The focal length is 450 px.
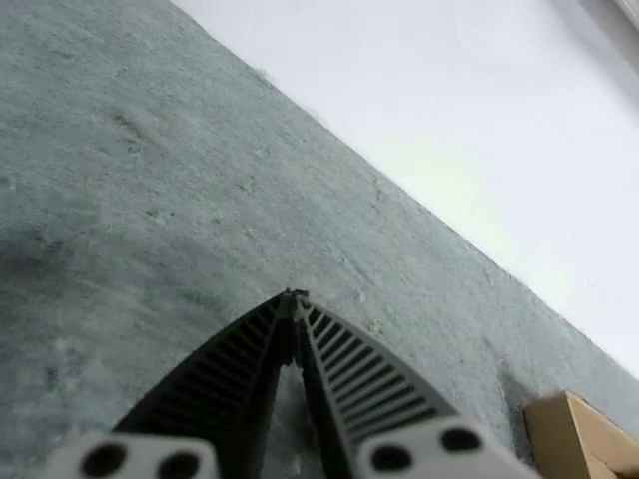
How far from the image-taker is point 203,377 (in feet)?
0.313

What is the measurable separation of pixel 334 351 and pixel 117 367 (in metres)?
0.120

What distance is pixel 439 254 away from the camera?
1.399ft

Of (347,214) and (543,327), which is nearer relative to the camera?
(347,214)

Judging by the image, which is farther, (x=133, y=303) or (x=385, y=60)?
(x=385, y=60)

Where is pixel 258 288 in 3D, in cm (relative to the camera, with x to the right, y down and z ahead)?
(-3.4, 2.7, 25.6)

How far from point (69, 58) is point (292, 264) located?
0.182 metres

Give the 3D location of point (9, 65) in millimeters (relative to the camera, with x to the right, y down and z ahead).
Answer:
(-165, -94, 239)

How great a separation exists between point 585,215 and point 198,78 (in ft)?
1.413

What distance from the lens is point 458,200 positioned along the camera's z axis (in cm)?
50.9

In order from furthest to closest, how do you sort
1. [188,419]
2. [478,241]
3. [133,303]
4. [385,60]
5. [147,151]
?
[478,241]
[385,60]
[147,151]
[133,303]
[188,419]

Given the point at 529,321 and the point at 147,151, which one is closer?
the point at 147,151

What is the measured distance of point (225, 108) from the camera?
0.341m

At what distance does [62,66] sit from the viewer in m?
0.263

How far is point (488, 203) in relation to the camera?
1.664 feet

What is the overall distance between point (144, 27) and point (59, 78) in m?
0.105

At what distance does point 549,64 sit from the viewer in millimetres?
410

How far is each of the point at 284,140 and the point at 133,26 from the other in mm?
135

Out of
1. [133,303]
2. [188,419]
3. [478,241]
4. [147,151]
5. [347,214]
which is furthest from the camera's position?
[478,241]

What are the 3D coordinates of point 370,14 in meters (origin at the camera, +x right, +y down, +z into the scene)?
(0.046, -0.201, 0.401)

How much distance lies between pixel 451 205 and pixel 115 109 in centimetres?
36.7

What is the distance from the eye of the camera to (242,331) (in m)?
0.114

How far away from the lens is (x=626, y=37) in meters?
0.390
